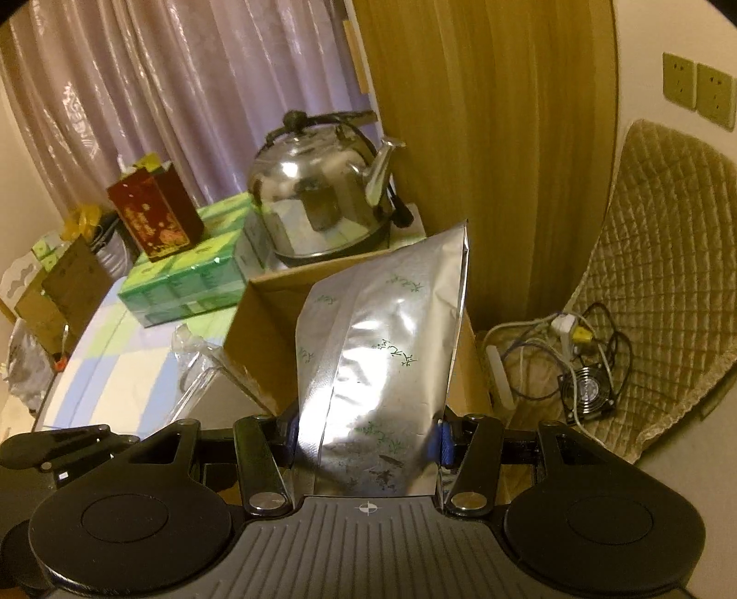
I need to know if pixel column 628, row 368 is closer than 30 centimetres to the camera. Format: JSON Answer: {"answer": false}
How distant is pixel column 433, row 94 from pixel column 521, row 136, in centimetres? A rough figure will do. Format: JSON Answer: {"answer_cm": 18}
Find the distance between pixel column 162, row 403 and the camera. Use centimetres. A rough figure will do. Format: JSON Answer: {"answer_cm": 42}
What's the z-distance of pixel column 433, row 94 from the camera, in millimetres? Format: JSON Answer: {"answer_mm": 478}
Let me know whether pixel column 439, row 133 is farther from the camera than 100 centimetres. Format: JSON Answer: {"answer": false}
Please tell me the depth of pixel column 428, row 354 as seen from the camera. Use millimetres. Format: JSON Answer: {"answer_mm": 100}
